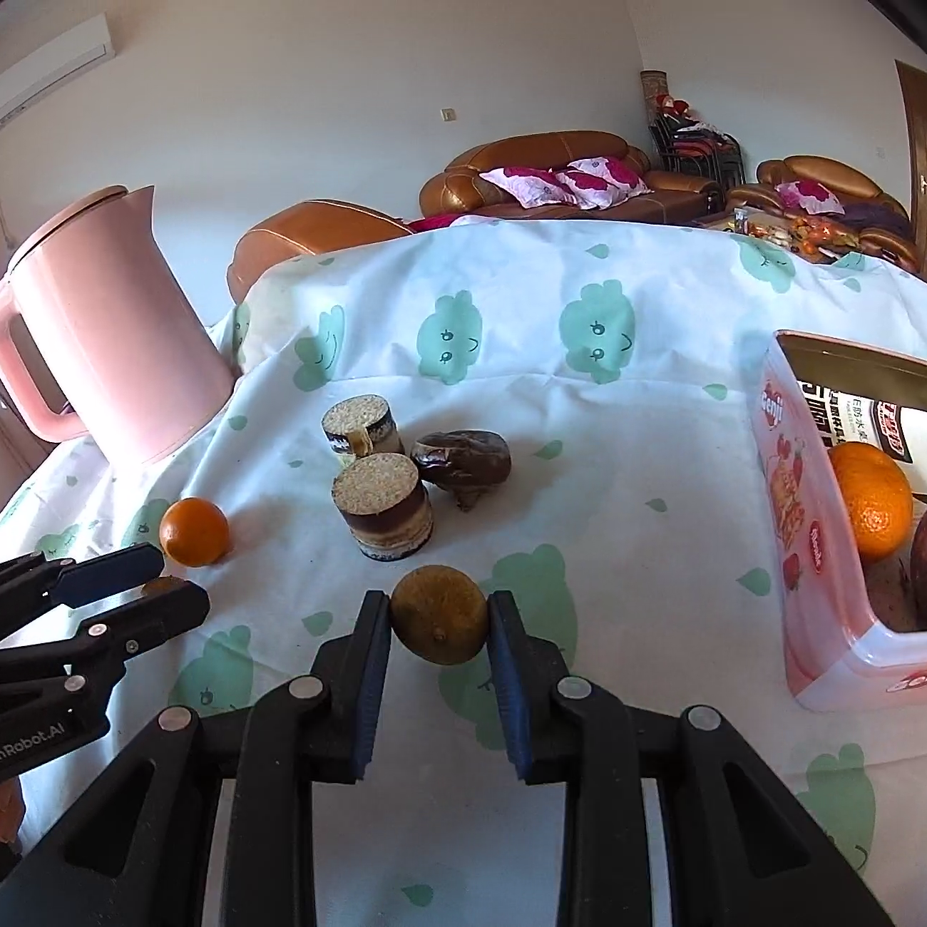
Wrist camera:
Q1. the rough brown round fruit at (437, 622), width
Give it in millimeters. Digits only.
A1. 26

Q2. How far apart are the wrinkled white tablecloth at (572, 443) and the rough brown round fruit at (437, 622) in real space, point to point, in millimeters? Digits only.
A2. 115

Q3. Need the closer of the rough brown round fruit at (437, 622) and the wrinkled white tablecloth at (572, 443) to the camera.
A3. rough brown round fruit

